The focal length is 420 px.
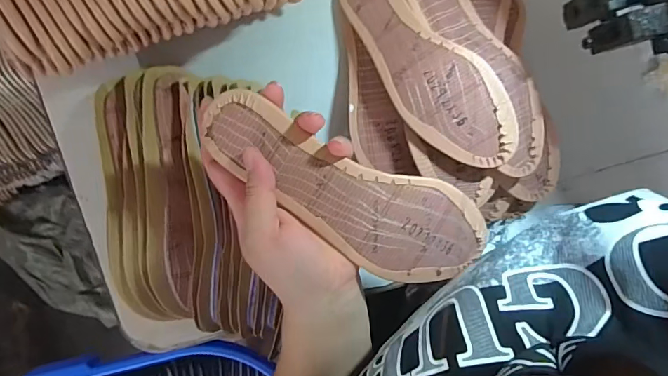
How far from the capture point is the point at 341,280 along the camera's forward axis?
287 millimetres

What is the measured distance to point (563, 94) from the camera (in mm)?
455

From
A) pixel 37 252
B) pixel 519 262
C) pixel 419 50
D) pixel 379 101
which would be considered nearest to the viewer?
pixel 519 262

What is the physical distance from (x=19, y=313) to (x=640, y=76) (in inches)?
61.81

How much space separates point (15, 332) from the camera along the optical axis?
49.20 inches

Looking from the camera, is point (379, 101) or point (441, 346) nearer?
point (441, 346)

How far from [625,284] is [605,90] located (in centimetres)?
31.0

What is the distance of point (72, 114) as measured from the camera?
43.1 centimetres

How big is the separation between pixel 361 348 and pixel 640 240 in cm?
20.8

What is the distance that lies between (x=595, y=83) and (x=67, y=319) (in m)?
1.444

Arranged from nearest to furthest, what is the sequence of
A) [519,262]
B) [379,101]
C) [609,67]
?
1. [519,262]
2. [379,101]
3. [609,67]

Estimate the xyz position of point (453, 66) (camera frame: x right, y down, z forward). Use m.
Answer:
(0.098, -0.100, 0.344)

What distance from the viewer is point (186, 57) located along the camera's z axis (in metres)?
0.421

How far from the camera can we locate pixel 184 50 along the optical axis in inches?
16.39

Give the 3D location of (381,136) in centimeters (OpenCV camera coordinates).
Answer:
(4.4, -4.8, 39.2)

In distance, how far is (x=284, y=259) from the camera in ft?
0.864

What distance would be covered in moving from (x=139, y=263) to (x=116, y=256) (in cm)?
2.6

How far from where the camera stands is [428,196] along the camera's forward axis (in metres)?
0.291

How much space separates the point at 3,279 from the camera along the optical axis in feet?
4.016

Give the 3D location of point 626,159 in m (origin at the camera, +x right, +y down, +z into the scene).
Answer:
(0.320, -0.031, 0.458)

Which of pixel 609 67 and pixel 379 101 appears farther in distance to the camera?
pixel 609 67

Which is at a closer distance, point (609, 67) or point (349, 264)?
point (349, 264)

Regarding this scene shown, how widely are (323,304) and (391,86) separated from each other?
0.630 ft
